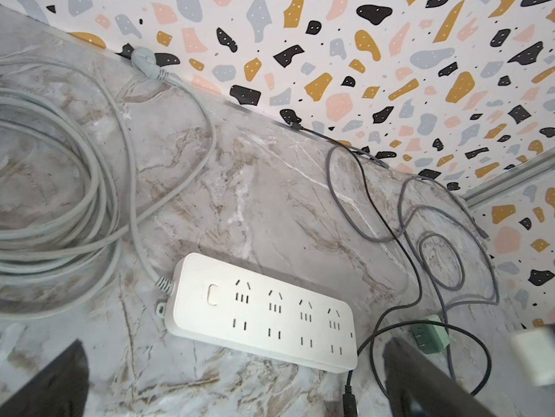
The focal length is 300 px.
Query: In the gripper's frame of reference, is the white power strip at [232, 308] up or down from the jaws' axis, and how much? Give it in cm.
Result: down: 15.8 centimeters
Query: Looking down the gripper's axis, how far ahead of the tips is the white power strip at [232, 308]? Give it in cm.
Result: 16.3 centimeters
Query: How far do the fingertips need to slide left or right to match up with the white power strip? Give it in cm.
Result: left: 0.2 centimeters
